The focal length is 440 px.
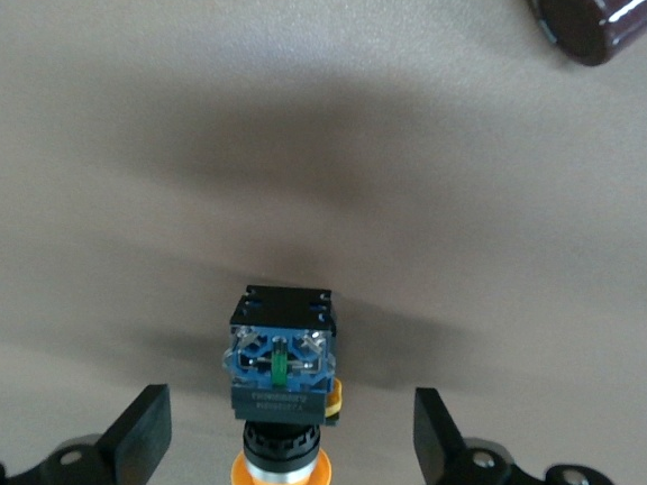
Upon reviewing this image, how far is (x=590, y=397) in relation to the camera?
0.179 m

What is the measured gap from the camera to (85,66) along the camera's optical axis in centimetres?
13.8

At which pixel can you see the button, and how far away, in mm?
(283, 385), 145 mm

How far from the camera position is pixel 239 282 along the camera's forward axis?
164mm

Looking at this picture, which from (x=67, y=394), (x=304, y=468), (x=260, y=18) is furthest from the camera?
(x=67, y=394)

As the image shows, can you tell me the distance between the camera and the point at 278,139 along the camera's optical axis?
5.69 inches

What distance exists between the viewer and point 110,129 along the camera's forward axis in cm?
14.5

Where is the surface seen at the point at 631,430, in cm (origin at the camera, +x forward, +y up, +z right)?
(18.5, -8.1, 13.2)

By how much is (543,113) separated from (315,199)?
0.261 feet

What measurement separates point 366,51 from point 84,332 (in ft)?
0.493

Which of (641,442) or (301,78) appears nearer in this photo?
(301,78)

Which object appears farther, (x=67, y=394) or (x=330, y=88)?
(x=67, y=394)

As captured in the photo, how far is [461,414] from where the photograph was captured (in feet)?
0.603

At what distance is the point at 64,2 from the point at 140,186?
0.059 meters

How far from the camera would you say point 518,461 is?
0.631ft

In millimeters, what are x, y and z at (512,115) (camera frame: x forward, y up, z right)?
(140, 41, 61)

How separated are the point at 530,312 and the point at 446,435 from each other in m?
0.070

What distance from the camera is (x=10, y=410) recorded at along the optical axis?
188 mm
